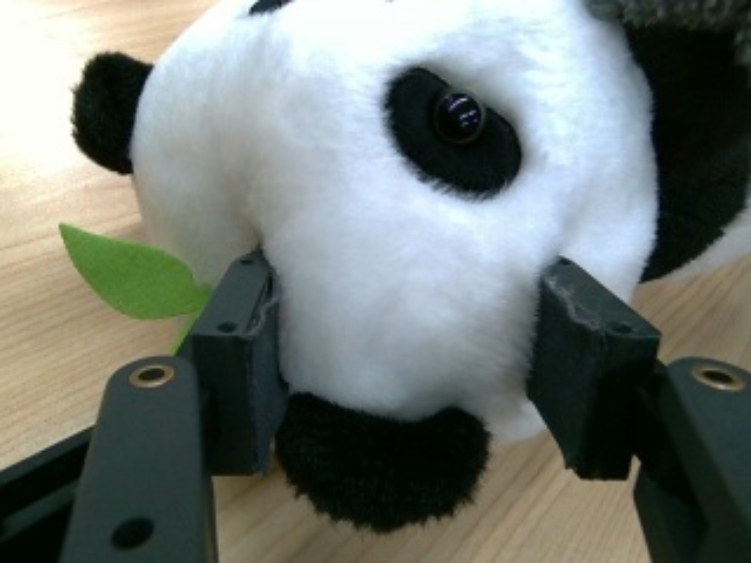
Pushing the white plush toy to the green felt leaf moves it, in depth from the camera, farther
Carrying the small black ear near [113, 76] to the white plush toy means a horizontal move to the right in the frame.
The small black ear near [113, 76] reaches the green felt leaf near [141, 280] after moving, by the camera's directions, 0 centimeters to the right, 5 centimeters down and 2 centimeters forward.
